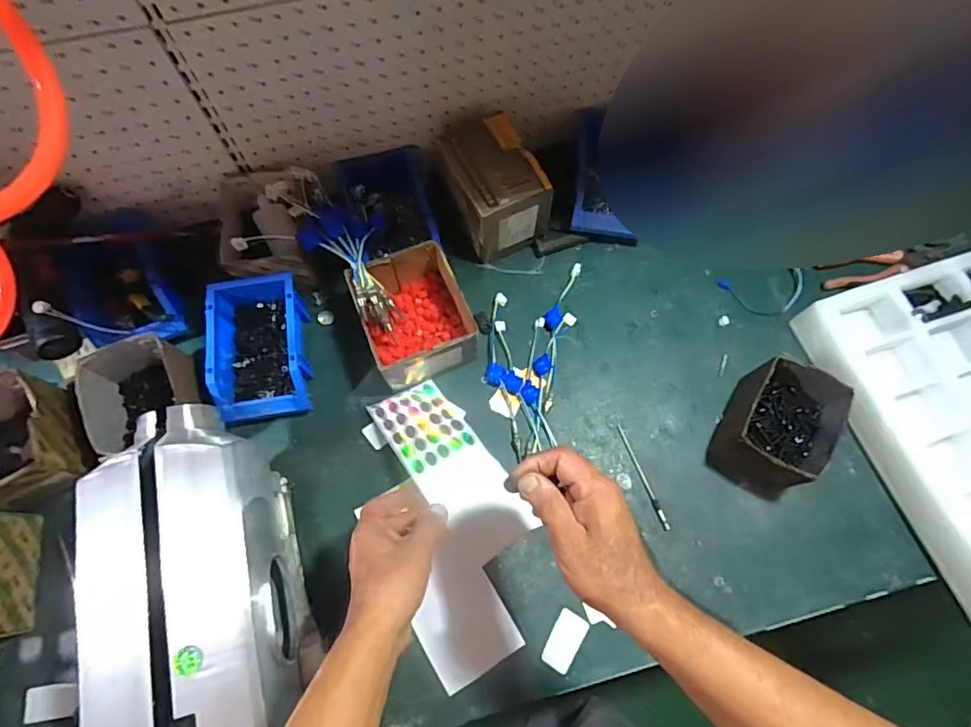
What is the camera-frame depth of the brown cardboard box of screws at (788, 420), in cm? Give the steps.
Edges: (811, 366), (747, 491)
Actual span parallel to the image plane ≈ 18.1 cm
Span in the image = √((811 - 747)² + (491 - 366)²) = 140 px
Focal length ≈ 520 px
Distance = focal length · actual span / span in the image = 520 · 18.1 / 140 = 67.2 cm
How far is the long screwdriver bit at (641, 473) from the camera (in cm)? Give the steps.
Edges: (616, 424), (668, 531)
Actual span parallel to the image plane ≈ 15.7 cm
Span in the image = √((668 - 616)² + (531 - 424)²) = 119 px
Distance = focal length · actual span / span in the image = 520 · 15.7 / 119 = 68.6 cm
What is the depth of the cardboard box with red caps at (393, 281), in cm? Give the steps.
Edges: (389, 255), (438, 374)
Actual span parallel to the image plane ≈ 17.4 cm
Span in the image = √((438 - 389)² + (374 - 255)²) = 129 px
Distance = focal length · actual span / span in the image = 520 · 17.4 / 129 = 70.1 cm
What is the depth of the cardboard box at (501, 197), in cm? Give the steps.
Edges: (467, 118), (526, 246)
Actual span parallel to the image plane ≈ 20.3 cm
Span in the image = √((526 - 467)² + (246 - 118)²) = 141 px
Distance = focal length · actual span / span in the image = 520 · 20.3 / 141 = 74.9 cm
